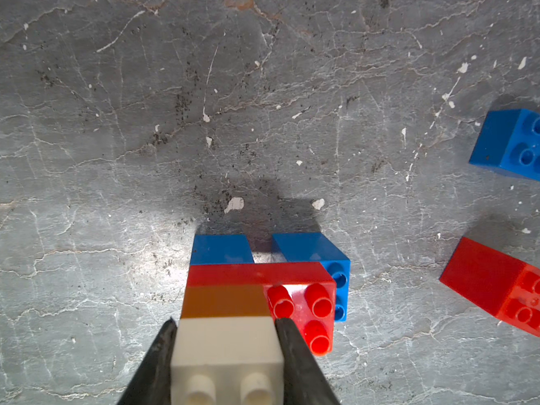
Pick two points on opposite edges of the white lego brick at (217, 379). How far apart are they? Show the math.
True size ≈ 2.7 cm
Opposite edges: (171, 379), (282, 379)
Apparent size = 282 − 171 = 111 px
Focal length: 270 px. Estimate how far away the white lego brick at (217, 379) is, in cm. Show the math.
Depth = focal length × true size ÷ apparent size = 270 × 2.7 ÷ 111 = 6.6 cm
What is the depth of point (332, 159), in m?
0.150
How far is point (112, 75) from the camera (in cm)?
13.8
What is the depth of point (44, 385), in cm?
17.0
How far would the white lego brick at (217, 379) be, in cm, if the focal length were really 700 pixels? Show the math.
Depth = focal length × true size ÷ apparent size = 700 × 2.7 ÷ 111 = 17.0 cm
